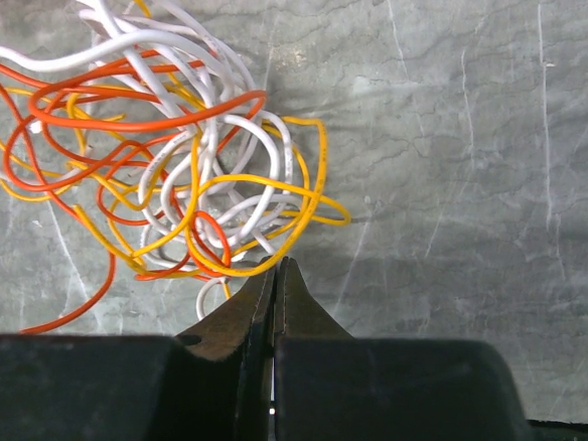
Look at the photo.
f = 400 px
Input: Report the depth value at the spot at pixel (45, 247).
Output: Estimated at 7.6 in.
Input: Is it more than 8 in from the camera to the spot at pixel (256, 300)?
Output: no
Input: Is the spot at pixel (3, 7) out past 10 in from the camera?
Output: no
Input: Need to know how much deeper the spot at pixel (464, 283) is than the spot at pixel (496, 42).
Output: Roughly 0.9 in farther from the camera.
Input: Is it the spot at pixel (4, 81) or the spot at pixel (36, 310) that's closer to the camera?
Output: Closer: the spot at pixel (4, 81)
